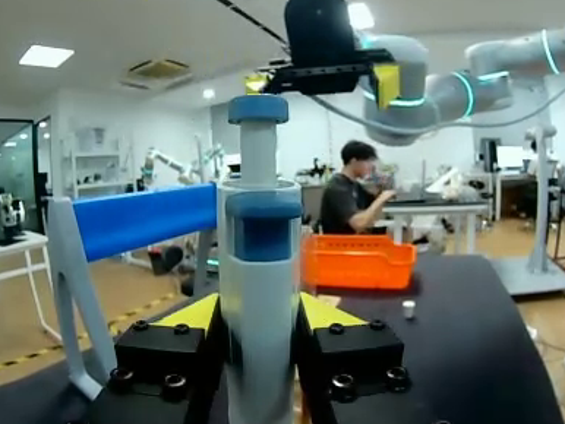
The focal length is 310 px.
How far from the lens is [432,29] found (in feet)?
10.126

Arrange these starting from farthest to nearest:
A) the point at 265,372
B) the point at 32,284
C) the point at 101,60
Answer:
the point at 101,60 → the point at 32,284 → the point at 265,372

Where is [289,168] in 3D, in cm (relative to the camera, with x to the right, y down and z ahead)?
(13.1, -82.8, 596.1)

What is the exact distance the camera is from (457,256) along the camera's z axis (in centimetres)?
80.7

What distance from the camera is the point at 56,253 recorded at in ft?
0.858

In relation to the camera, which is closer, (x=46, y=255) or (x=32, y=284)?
(x=46, y=255)

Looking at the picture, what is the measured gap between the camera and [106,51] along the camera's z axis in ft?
9.649

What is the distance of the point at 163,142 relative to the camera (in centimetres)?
551.9

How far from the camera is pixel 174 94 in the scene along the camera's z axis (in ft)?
16.780

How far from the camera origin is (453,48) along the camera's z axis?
3.503 m

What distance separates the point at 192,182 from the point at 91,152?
235.3 centimetres

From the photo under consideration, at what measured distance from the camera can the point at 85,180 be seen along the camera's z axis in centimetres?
410.0

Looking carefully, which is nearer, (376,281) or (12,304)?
(376,281)

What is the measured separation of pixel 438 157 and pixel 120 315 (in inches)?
202.85

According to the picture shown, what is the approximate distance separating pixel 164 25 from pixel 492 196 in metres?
5.215

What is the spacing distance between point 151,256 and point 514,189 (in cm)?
558.3

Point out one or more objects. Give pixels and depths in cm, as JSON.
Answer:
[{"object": "pipette", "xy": [259, 313], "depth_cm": 9.5}]

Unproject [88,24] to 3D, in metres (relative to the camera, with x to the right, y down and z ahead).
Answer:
(-1.897, -1.825, 2.200)
